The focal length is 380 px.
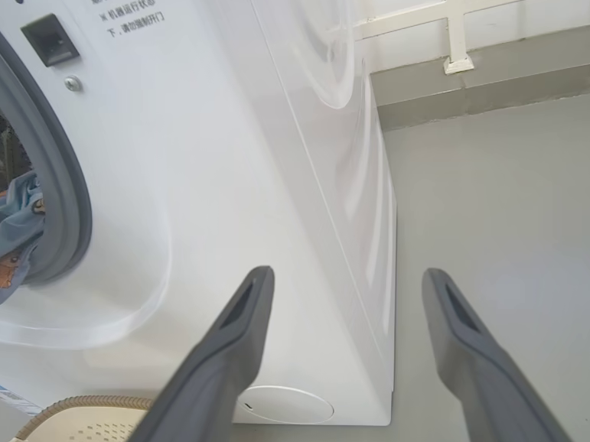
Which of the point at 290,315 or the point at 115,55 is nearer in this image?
the point at 115,55

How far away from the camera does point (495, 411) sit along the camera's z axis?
59mm

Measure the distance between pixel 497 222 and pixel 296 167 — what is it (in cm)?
44.5

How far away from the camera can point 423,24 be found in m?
0.77

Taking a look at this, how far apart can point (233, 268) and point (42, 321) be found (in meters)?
0.26

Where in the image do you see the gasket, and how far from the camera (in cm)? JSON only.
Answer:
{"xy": [65, 170], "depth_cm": 24.2}

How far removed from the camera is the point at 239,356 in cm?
7.8

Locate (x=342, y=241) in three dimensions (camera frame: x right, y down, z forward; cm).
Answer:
(3.7, 1.6, 28.2)

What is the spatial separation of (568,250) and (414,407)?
0.29 meters

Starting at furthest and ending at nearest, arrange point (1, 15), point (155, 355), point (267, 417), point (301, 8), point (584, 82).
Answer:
point (584, 82) > point (267, 417) > point (155, 355) > point (301, 8) > point (1, 15)

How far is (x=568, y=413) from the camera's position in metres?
0.34

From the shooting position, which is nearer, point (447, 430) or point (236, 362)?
point (236, 362)

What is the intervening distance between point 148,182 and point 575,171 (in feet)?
2.02

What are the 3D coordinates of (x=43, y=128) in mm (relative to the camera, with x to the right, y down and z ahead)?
(-140, -52, 223)

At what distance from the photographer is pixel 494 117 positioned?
0.70m

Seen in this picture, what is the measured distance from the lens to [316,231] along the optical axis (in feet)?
0.75

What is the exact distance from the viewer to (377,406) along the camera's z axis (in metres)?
0.35

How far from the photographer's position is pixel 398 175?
2.265 feet
